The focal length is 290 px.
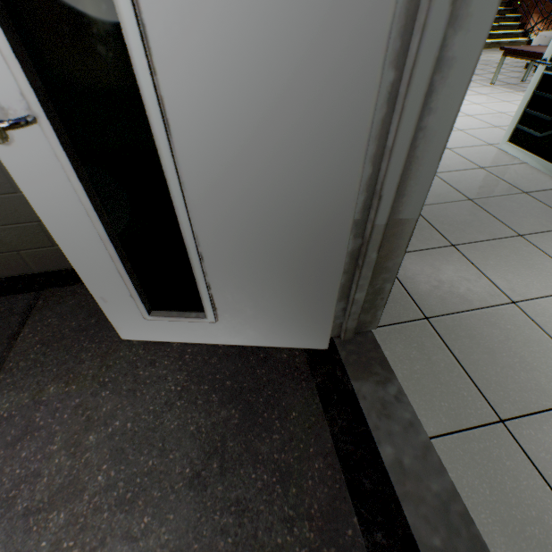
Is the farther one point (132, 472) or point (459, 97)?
point (132, 472)

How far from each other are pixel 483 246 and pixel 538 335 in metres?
0.68

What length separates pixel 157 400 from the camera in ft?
3.81

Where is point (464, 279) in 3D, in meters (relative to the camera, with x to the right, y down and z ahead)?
(1.08, 0.02, 1.64)

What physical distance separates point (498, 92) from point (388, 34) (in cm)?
611

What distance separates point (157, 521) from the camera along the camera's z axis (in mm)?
888

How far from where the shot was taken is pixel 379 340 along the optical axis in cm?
135

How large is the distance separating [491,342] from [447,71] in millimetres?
1192

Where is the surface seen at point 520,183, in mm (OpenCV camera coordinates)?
(2095, -791, 2470)

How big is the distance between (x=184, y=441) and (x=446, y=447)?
37.3 inches

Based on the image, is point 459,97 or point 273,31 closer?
point 273,31

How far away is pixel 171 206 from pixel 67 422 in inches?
37.5

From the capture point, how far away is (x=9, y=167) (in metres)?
0.79

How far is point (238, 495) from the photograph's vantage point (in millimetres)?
933

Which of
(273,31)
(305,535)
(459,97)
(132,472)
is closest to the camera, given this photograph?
(273,31)

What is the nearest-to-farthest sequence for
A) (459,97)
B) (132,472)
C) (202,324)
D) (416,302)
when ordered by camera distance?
(459,97) → (132,472) → (202,324) → (416,302)

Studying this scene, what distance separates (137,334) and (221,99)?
1.09 m

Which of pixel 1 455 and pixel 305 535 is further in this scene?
pixel 1 455

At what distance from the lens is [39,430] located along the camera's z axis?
3.56 feet

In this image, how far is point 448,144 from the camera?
3.16m

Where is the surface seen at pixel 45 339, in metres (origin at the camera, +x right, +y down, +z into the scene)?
(-1.12, 0.31, 1.38)

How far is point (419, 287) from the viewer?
1602 millimetres

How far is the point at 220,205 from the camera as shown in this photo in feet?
2.73
